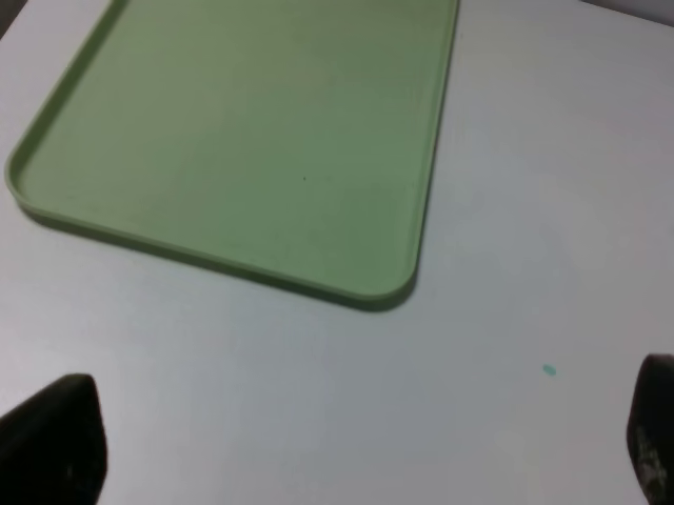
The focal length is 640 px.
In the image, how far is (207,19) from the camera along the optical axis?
0.49 m

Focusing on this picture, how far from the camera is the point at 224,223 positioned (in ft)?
1.31

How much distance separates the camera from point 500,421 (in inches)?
14.11

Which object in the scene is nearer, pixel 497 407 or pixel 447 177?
pixel 497 407

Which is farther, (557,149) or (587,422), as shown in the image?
(557,149)

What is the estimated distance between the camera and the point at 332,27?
510 millimetres

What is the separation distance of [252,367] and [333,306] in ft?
0.20

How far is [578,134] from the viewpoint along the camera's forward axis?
19.28 inches

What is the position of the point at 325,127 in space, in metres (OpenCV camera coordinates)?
(-0.007, -0.085, 0.453)

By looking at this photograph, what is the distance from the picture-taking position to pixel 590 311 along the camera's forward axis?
406mm

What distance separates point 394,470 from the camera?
13.21 inches

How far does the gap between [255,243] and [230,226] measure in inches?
0.78

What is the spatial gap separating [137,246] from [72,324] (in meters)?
0.06

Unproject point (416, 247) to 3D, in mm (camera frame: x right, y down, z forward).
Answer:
(51, 0, 405)

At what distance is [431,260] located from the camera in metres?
0.41

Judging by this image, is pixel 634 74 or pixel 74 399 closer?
pixel 74 399

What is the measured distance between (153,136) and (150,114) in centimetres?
2.0
